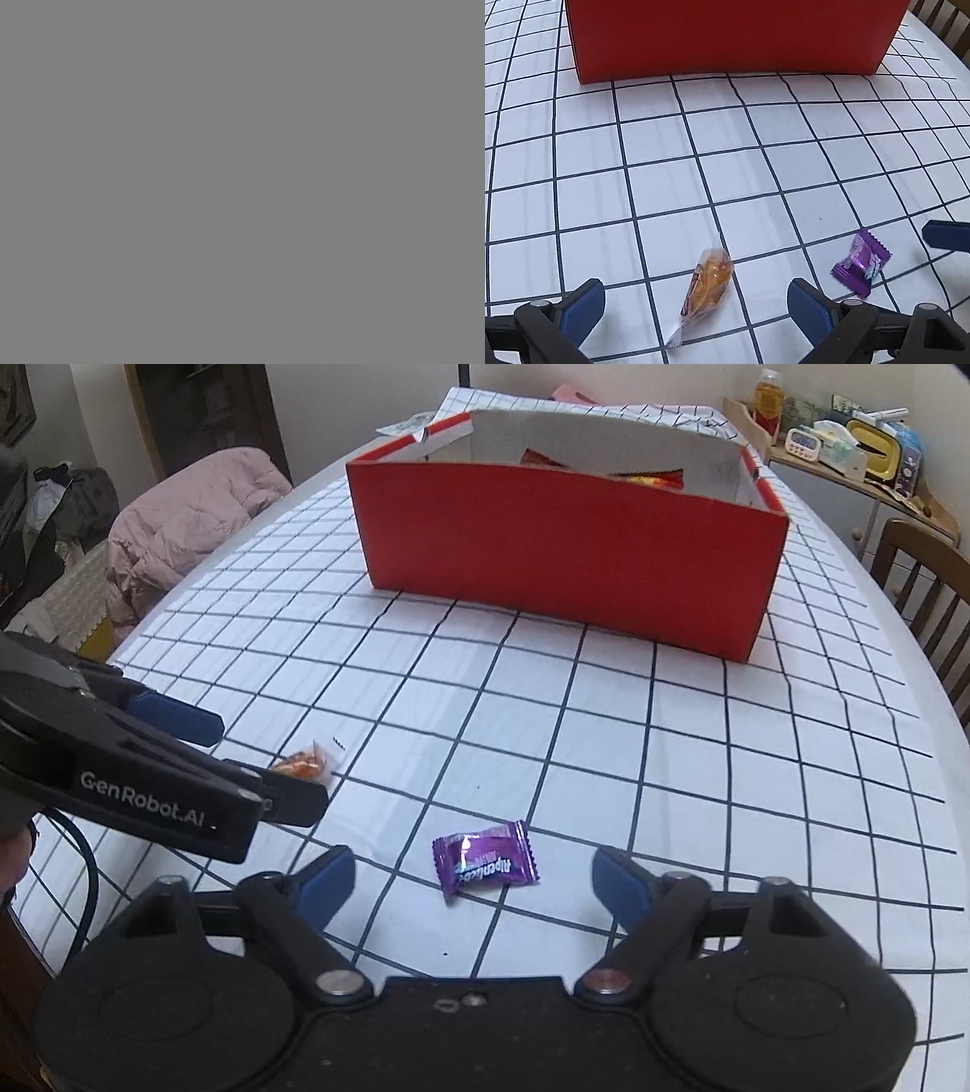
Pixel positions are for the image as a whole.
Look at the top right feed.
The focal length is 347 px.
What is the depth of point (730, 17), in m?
0.225
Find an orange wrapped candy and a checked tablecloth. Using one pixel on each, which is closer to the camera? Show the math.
Orange wrapped candy: at (708, 279), depth: about 16.9 cm
Checked tablecloth: at (493, 171), depth: about 21.0 cm
Depths: 16.9 < 21.0
Closer: orange wrapped candy
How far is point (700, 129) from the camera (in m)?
0.242
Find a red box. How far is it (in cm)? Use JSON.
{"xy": [728, 19], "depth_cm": 22.7}
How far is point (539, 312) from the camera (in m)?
0.089
